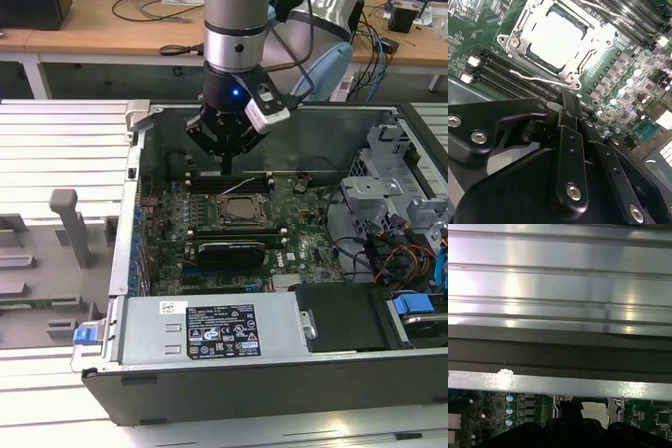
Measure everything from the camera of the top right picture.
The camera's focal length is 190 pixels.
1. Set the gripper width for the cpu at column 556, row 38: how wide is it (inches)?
Around 1.8 in
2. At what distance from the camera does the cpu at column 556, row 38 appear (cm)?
Around 18.3 cm
